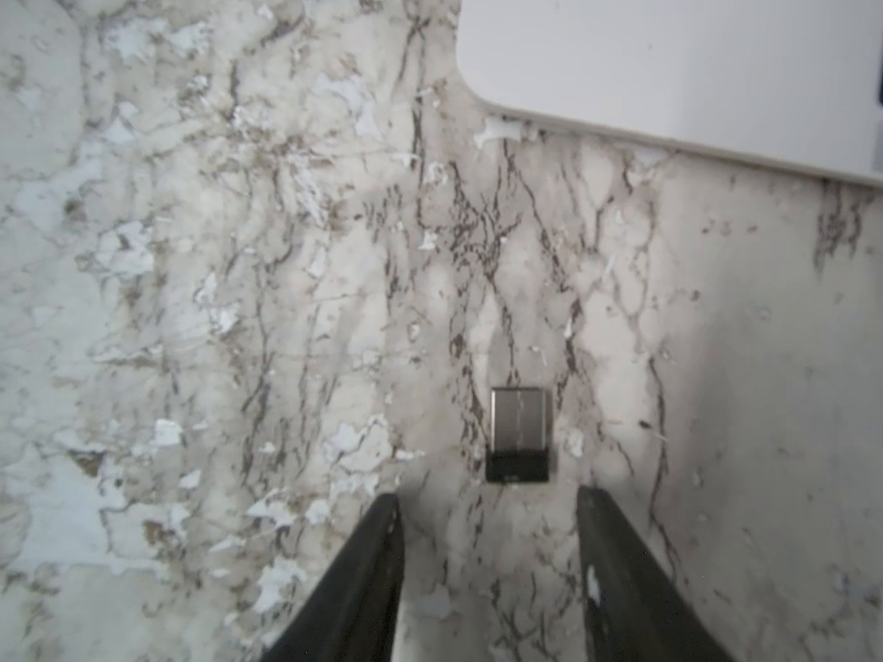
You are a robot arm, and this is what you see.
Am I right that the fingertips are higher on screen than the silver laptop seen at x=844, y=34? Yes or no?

no

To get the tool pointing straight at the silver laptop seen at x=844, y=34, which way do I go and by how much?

right: 7.8 centimeters, up: 9.0 centimeters

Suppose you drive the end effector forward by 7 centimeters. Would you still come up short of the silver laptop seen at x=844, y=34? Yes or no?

no

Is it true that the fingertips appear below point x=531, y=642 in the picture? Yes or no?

no

